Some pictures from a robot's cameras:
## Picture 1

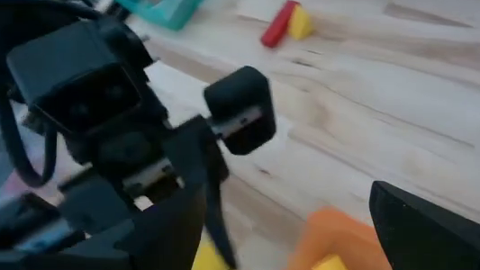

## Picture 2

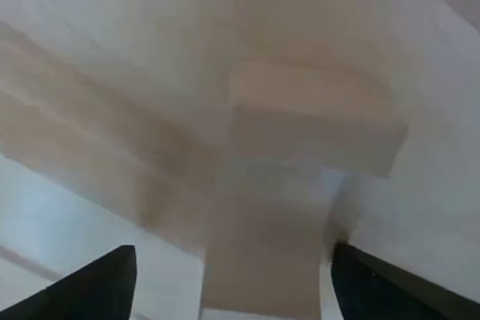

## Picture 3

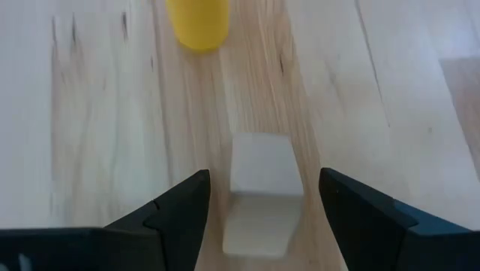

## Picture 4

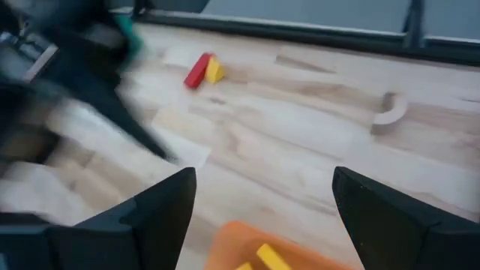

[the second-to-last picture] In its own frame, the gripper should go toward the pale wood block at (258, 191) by 0.3 cm left and 0.7 cm down.
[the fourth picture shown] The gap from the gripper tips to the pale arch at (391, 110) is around 28.1 cm.
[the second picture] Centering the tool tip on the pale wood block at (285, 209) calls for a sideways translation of 1.4 cm right.
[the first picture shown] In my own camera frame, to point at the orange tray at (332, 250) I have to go down.
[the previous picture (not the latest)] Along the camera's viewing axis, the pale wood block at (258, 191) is 11.4 cm out.
